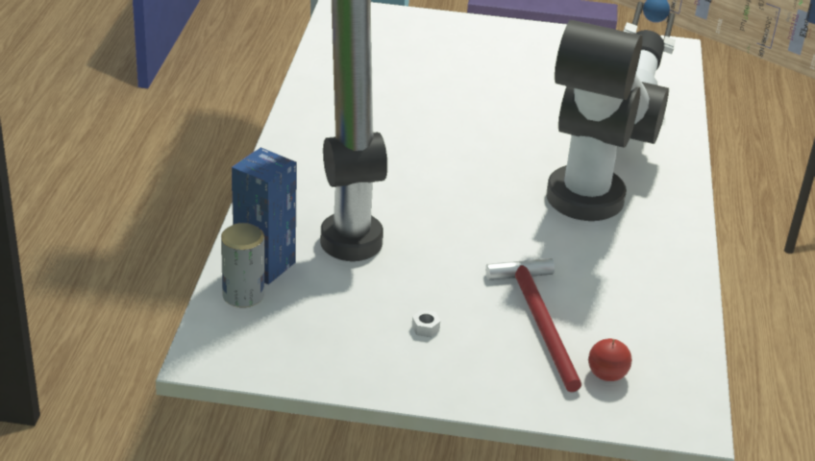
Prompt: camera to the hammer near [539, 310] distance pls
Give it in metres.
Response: 2.15 m

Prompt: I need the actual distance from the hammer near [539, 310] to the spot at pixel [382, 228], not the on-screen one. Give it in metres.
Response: 0.31 m

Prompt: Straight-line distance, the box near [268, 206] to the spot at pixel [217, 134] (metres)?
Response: 2.18 m

